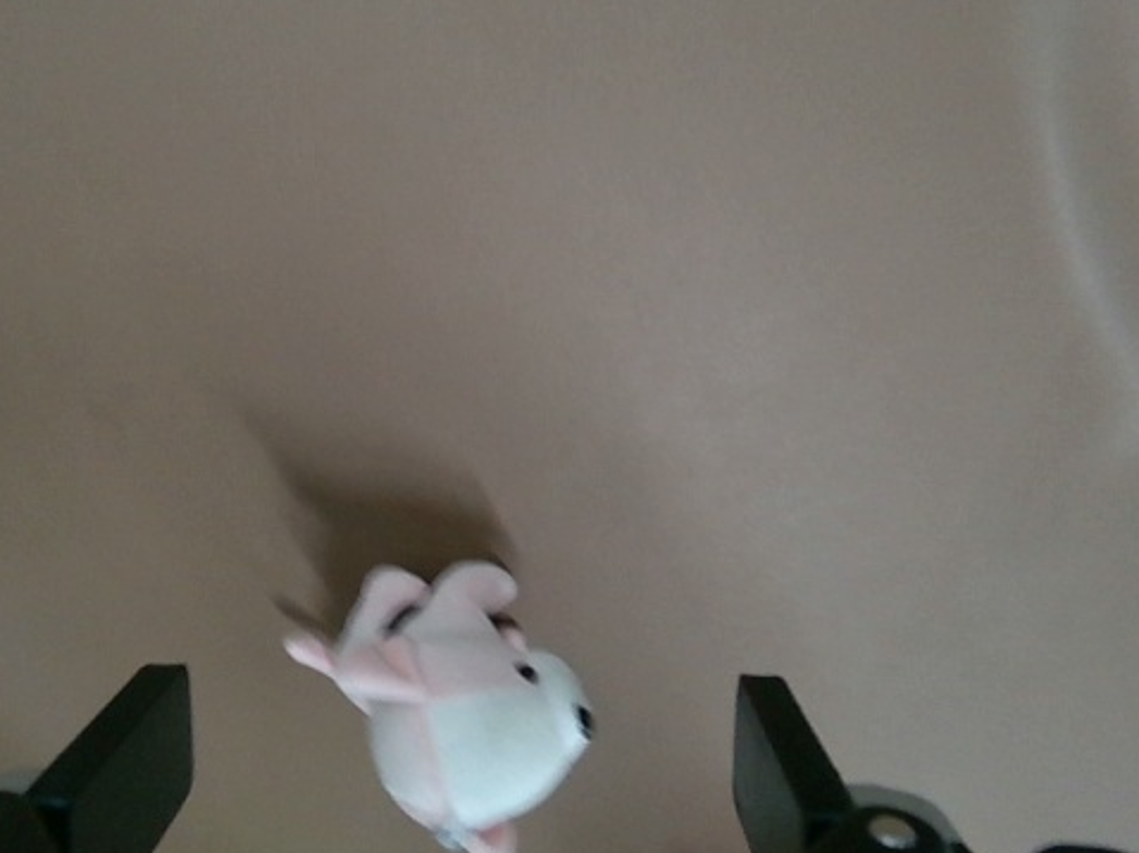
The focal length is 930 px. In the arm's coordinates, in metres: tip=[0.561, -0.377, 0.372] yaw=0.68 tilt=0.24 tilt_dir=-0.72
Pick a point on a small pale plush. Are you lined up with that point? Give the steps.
Small pale plush: at (480, 723)
Where the gripper would land: (474, 281)
Error right in the picture ≈ -0.003 m
Error up in the picture ≈ -0.193 m
Picture right, in the arm's axes = (cos(yaw), sin(yaw)) = (cos(0.68), sin(0.68)) = (0.778, 0.629)
Picture up, in the arm's axes = (-sin(yaw), cos(yaw)) = (-0.629, 0.778)
Move = error right × picture right + error up × picture up = -0.003 × (0.778, 0.629) + (-0.193) × (-0.629, 0.778) = (0.119, -0.152) m
New position = tip + move = (0.561, -0.377) + (0.119, -0.152) = (0.680, -0.529) m
Distance to move = √(0.119² + (-0.152)²) = 0.193 m
Lined up (within 0.02 m)? 0.193 ≥ 0.02, so no
